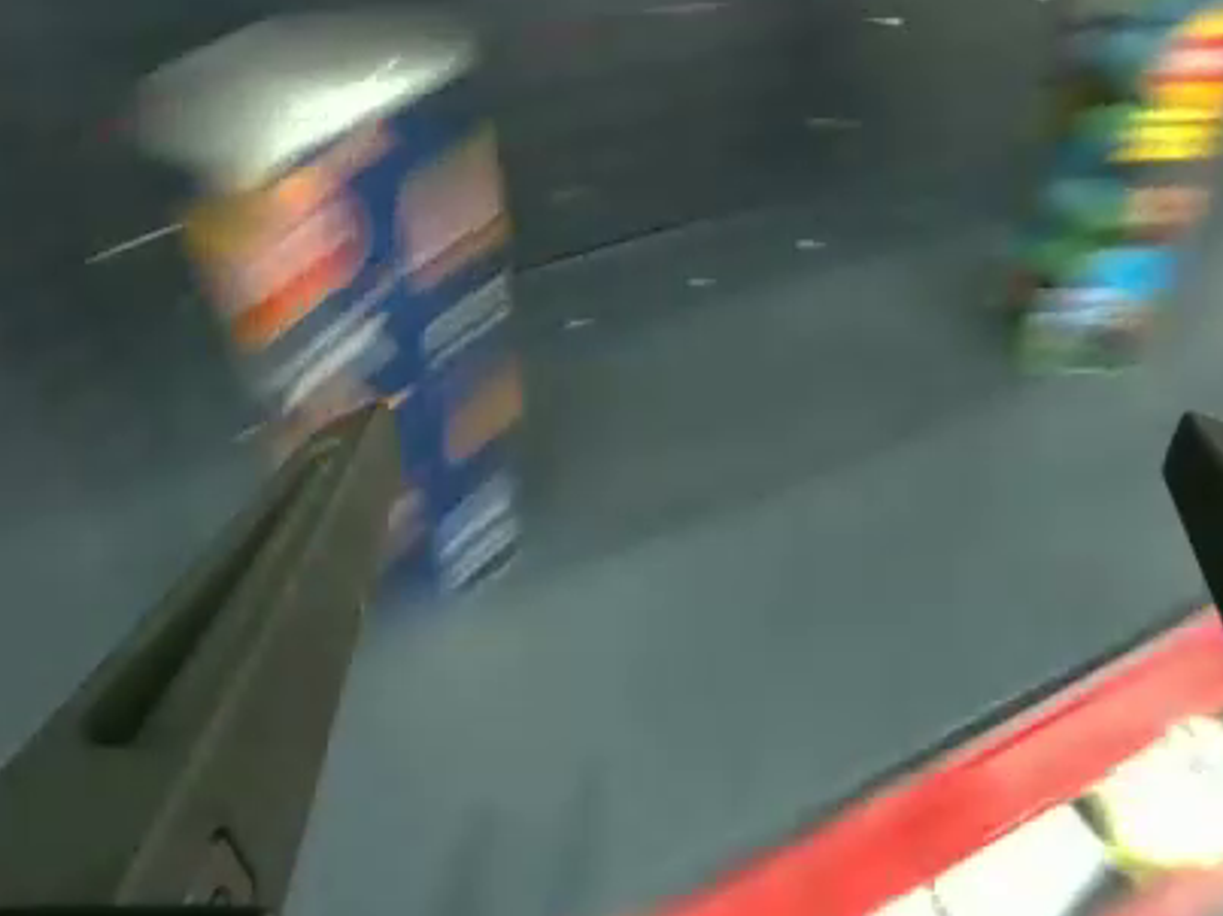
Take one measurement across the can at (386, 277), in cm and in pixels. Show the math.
Actual size ≈ 20.2 cm
Edge pixels: (277, 18), (504, 557)
Size in pixels = sqrt((504 - 277)^2 + (557 - 18)^2) = 585 px
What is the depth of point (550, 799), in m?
0.333
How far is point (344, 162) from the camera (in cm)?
27.8
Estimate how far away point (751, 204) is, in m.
0.533
